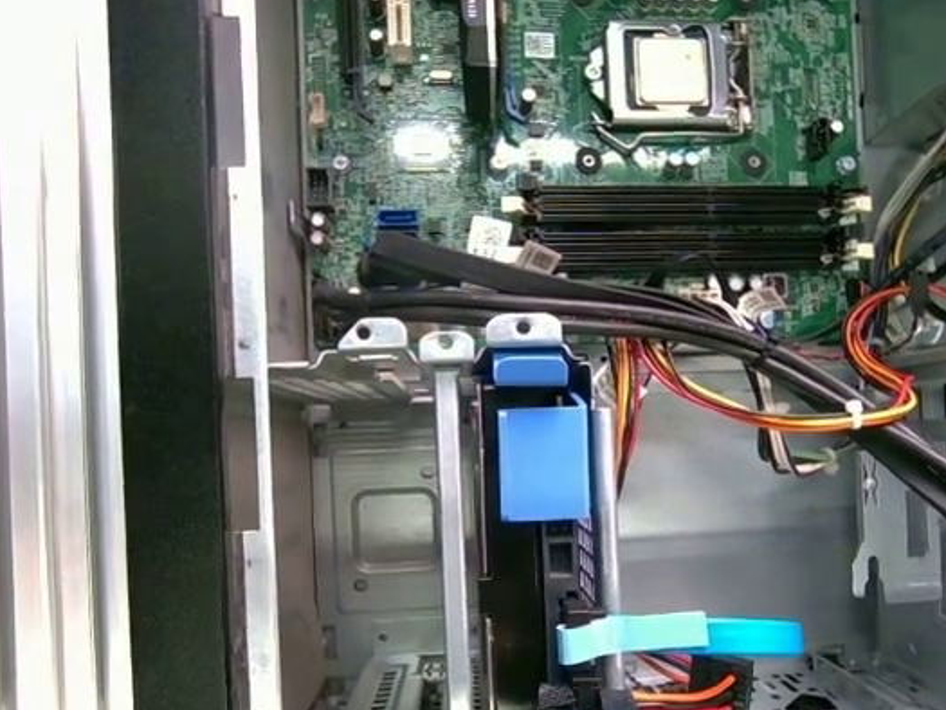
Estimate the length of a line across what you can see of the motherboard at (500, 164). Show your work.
Physical span ≈ 24.5 cm
Edge pixels: (307, 164), (856, 164)
Apparent span = 856 − 307 = 549 px
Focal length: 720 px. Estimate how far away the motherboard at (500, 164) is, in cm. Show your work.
Distance = focal length × physical span ÷ apparent span = 720 × 24.5 ÷ 549 = 32.1 cm
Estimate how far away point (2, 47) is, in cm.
30.3
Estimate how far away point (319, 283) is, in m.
0.297
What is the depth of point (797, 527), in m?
0.339
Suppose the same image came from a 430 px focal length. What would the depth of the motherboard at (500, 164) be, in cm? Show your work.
Distance = focal length × physical span ÷ apparent span = 430 × 24.5 ÷ 549 = 19.2 cm
